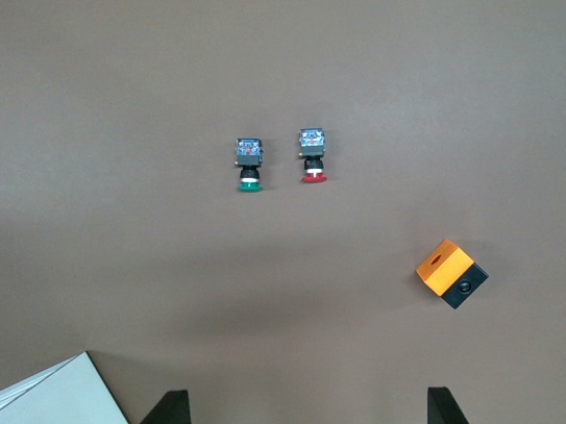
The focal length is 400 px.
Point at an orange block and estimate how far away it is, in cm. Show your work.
Pixel: (448, 263)
Edge pixels: (427, 285), (461, 249)
Apparent size = √((461 - 427)² + (285 - 249)²) = 50 px
Physical size ≈ 7.3 cm
Distance from the camera = focal length × physical size / apparent size = 400 × 7.3 / 50 = 58.4 cm
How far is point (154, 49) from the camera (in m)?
0.613
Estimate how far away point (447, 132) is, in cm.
62.7
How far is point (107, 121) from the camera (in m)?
0.636
